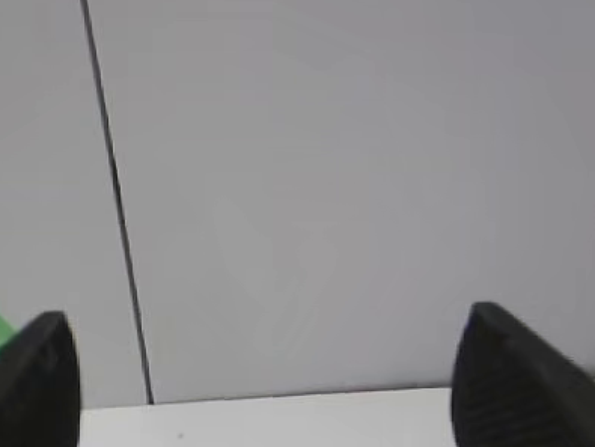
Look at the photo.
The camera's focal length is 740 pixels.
Between the point at (152, 50) and the point at (41, 340), the one that comes first in depth is the point at (41, 340).
The point at (300, 12) is at a depth of 44.8 centimetres.
Of the point at (521, 370) and the point at (201, 316), the one in front from the camera's view is the point at (521, 370).
Looking through the camera, the point at (264, 71) is about 46.4 centimetres away.
The 3D distance between the point at (152, 50) and the point at (201, 316) comes to 20.2 centimetres.
The distance of the point at (264, 71) from the point at (300, 12) is about 4.2 centimetres.
Straight-line distance, the point at (41, 340) to the point at (73, 152): 40.1 centimetres.
Measured from the camera, the point at (73, 152) is 48.4 centimetres away.
